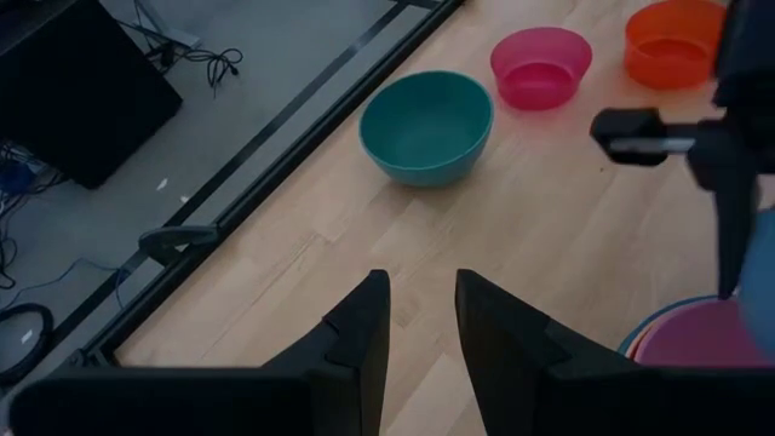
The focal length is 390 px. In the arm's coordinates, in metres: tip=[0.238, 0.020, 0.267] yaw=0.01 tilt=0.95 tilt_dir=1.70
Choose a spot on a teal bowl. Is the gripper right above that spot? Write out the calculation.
Teal bowl: pixel (426, 120)
Where the gripper would land: (456, 421)
Gap right in the picture ≈ -0.004 m
Gap up in the picture ≈ 0.339 m
Picture right, in the arm's axes = (cos(yaw), sin(yaw)) = (cos(0.01), sin(0.01)) = (1.000, 0.010)
Picture up, in the arm's axes = (-sin(yaw), cos(yaw)) = (-0.010, 1.000)
Move = gap right × picture right + gap up × picture up = -0.004 × (1.000, 0.010) + 0.339 × (-0.010, 1.000) = (-0.007, 0.339) m
New position = tip + move = (0.238, 0.020) + (-0.007, 0.339) = (0.231, 0.359) m
Distance to move = √((-0.007)² + 0.339²) = 0.339 m
Lined up (within 0.02 m)? 0.339 ≥ 0.02, so no
